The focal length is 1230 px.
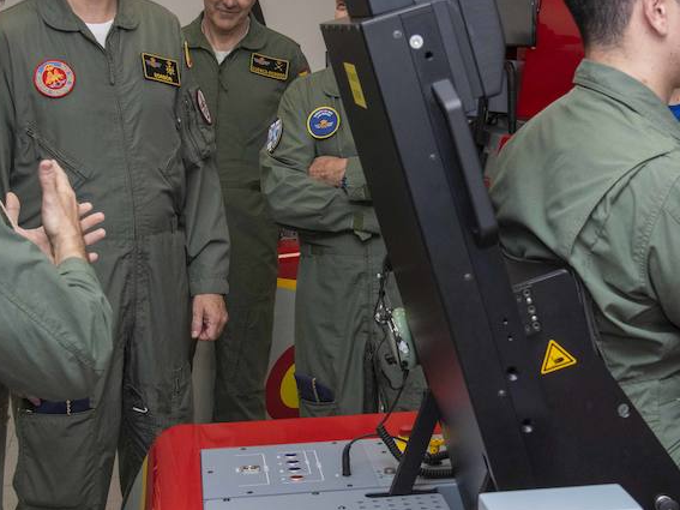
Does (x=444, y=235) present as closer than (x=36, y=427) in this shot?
Yes

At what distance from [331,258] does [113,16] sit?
1.07 m

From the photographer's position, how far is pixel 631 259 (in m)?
1.61

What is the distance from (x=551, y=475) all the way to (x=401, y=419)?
81 centimetres

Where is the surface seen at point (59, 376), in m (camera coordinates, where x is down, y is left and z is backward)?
(0.17, 0.39, -1.79)

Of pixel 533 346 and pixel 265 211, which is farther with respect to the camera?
pixel 265 211

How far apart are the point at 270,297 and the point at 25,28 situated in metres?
2.13

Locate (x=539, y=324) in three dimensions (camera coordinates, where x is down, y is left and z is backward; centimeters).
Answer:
(9, -25, -153)

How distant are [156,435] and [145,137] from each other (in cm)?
66

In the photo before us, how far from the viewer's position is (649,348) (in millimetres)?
1689

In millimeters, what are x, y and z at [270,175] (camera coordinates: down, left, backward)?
(-234, 201, -3663)

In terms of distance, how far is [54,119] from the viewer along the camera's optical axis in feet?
8.86

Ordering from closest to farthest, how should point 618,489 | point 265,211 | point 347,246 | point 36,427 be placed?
point 618,489 → point 36,427 → point 347,246 → point 265,211

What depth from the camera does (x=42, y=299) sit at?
5.71 ft

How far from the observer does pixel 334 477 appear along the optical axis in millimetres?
2082

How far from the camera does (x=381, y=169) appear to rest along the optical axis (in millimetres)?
1629

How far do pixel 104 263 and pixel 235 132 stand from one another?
2.08 m

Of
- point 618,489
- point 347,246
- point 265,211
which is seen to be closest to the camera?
point 618,489

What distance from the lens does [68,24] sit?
8.92ft

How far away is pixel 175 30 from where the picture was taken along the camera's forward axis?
2929 millimetres

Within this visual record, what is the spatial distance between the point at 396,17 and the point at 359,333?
2.19 meters

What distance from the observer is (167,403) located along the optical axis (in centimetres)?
281

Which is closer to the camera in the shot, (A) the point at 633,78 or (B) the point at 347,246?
(A) the point at 633,78
